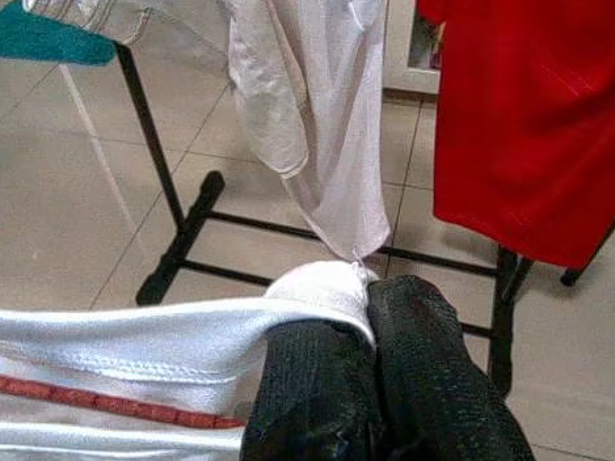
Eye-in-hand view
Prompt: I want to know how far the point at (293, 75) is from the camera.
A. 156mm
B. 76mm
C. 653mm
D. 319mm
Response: C

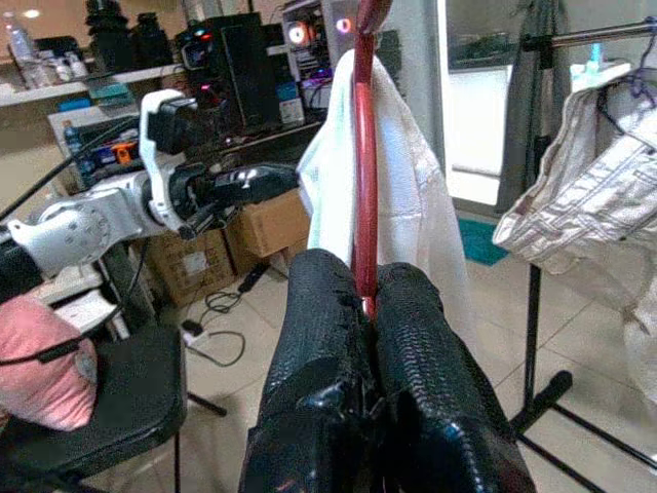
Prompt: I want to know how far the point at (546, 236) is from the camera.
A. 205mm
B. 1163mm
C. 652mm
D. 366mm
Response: C

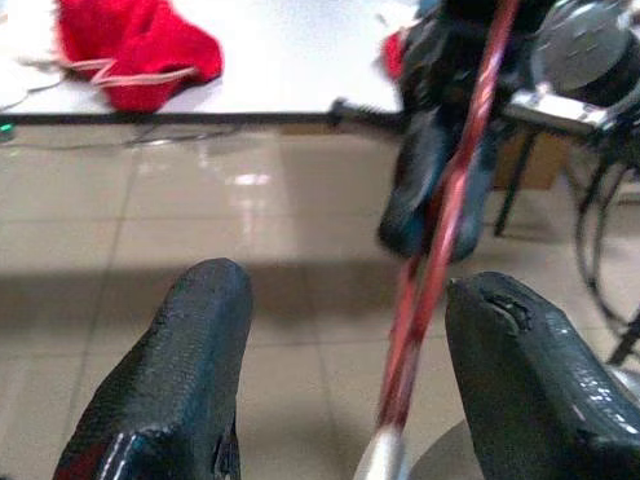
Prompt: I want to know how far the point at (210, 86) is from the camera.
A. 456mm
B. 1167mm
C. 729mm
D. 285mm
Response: C

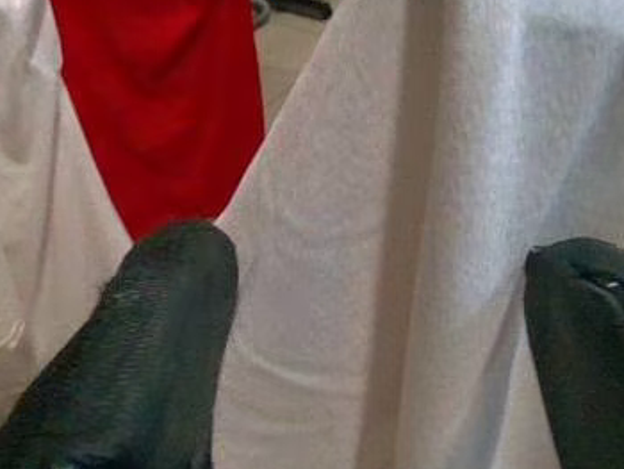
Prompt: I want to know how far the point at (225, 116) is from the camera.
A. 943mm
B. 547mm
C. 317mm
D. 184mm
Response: A

